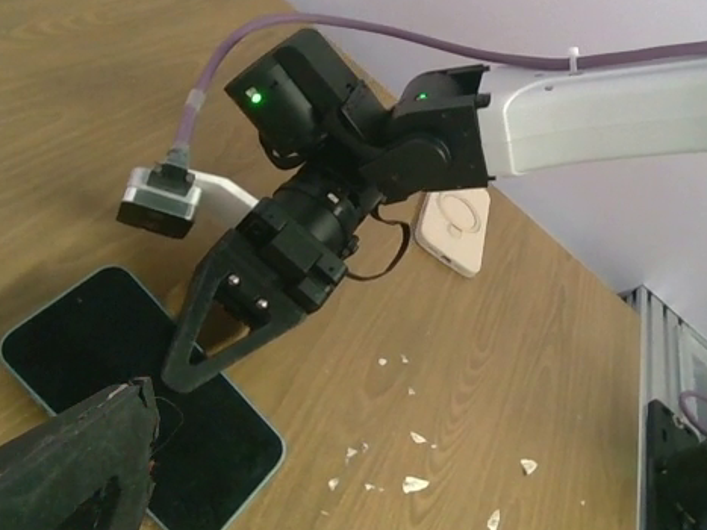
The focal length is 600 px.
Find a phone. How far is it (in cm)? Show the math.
Pixel: (102, 335)
Opposite edges: (52, 303), (245, 504)
Span in pixels = √((245 - 52)² + (504 - 303)²) = 279 px
Physical span ≈ 14.9 cm
Distance from the camera = focal length × physical span / span in pixels = 600 × 14.9 / 279 = 32.0 cm
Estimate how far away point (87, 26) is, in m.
0.488
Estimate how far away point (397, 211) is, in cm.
59.1
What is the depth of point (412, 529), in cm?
37.9
